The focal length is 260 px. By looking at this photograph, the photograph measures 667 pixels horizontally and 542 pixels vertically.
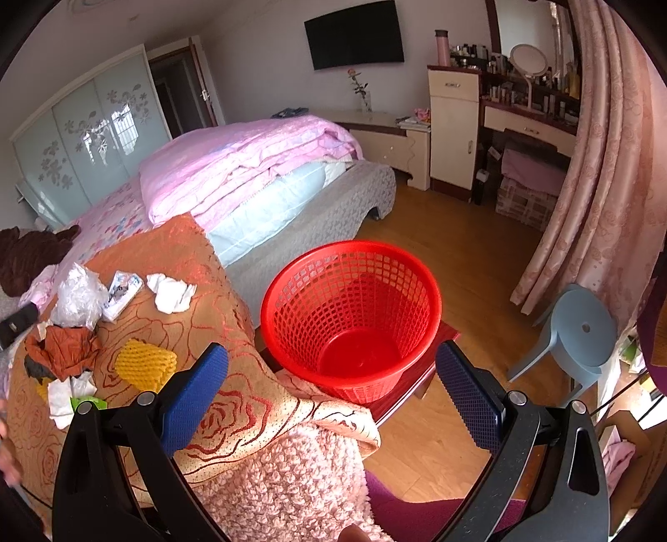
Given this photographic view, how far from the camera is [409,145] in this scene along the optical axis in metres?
1.358

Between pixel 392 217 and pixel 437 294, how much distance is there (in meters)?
1.124

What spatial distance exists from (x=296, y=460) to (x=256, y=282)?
728mm

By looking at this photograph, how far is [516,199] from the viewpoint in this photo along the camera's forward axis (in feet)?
3.599

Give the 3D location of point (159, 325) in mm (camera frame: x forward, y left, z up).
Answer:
(235, 190, -57)

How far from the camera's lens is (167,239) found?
37.2 cm

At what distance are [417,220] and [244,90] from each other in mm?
3129

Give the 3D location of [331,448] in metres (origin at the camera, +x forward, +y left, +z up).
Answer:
(0.222, 0.000, -0.180)

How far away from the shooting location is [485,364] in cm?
69.0

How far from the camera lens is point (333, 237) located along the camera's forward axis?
104.7 centimetres

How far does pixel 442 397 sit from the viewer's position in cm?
66.8

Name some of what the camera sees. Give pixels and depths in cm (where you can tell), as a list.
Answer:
- grey-blue stool (584, 338)
- red basket (352, 313): 43.8 cm
- low dark-red stand (421, 367): 38.8 cm

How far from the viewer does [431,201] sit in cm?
139.0

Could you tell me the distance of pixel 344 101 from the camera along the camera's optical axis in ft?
6.196

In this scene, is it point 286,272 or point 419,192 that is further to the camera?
point 419,192

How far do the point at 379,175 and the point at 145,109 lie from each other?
3.443 metres

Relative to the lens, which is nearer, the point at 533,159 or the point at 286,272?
the point at 286,272
